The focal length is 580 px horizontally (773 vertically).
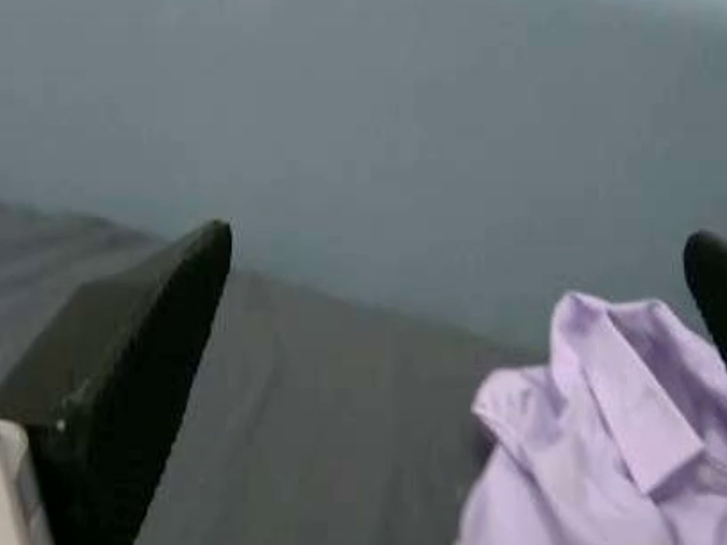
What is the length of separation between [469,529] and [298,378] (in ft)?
0.703

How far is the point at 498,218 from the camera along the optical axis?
72.8 cm

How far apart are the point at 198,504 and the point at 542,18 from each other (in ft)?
1.754

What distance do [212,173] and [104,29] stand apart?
0.667 feet

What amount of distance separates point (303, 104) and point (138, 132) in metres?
0.246

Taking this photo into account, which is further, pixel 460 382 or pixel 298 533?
pixel 460 382

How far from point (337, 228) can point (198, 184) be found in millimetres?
203

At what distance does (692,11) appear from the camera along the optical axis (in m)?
0.626

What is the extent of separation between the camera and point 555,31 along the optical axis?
0.662 meters

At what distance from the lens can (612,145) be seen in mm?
674

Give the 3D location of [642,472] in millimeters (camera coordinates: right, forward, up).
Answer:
(199, 401, -107)

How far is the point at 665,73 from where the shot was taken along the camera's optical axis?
2.107 feet

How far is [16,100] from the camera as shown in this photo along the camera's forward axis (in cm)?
86.2

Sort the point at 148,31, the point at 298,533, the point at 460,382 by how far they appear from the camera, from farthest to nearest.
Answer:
1. the point at 148,31
2. the point at 460,382
3. the point at 298,533

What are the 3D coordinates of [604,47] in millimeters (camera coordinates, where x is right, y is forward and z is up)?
(283, 652, 198)

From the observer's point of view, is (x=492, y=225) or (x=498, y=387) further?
(x=492, y=225)

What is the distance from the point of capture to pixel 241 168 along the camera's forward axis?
2.621 ft

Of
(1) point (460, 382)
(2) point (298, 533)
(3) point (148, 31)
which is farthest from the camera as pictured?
(3) point (148, 31)

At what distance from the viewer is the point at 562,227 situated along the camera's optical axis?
2.332 ft

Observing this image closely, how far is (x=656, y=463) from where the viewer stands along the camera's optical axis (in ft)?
1.305

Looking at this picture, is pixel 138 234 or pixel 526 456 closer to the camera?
pixel 526 456

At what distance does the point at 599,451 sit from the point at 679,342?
0.118 m

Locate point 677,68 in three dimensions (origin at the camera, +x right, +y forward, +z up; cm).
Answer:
(36.5, 63.8, 17.7)
